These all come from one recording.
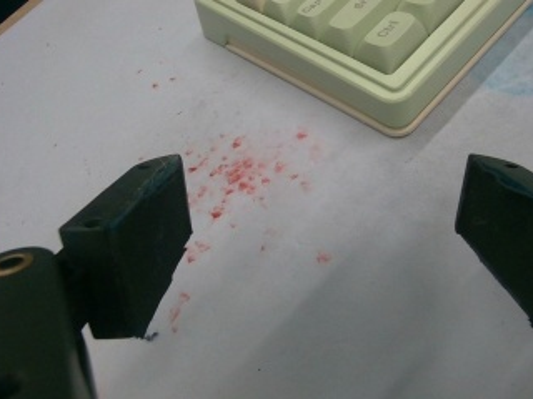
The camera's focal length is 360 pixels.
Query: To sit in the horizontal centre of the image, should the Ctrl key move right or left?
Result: Left
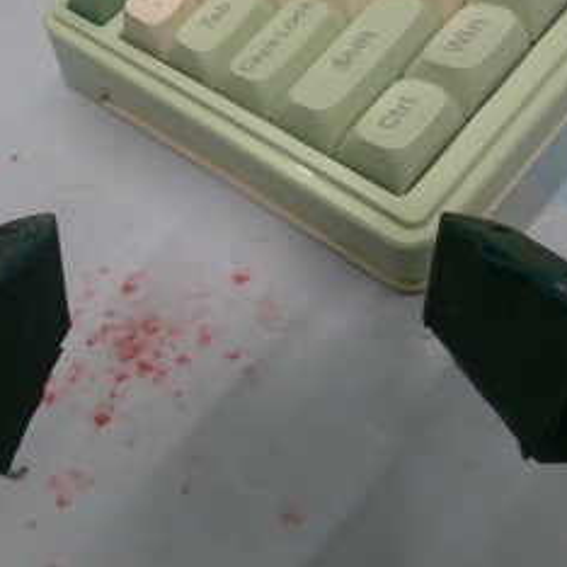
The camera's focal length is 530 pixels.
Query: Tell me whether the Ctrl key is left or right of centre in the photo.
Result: Right
